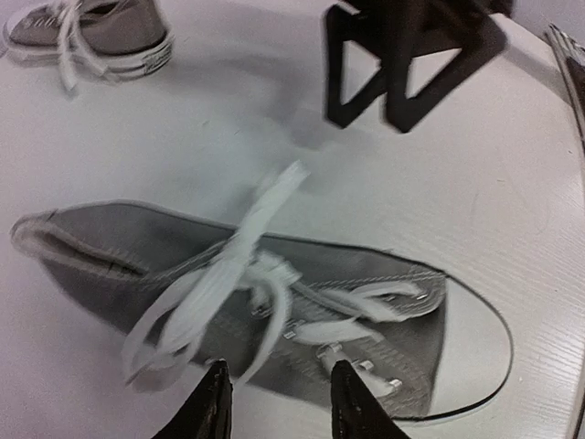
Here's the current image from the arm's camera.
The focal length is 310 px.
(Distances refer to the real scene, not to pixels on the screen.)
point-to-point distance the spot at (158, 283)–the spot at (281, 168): 11.4 centimeters.
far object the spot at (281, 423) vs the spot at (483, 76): The spot at (483, 76).
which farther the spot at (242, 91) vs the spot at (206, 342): The spot at (242, 91).
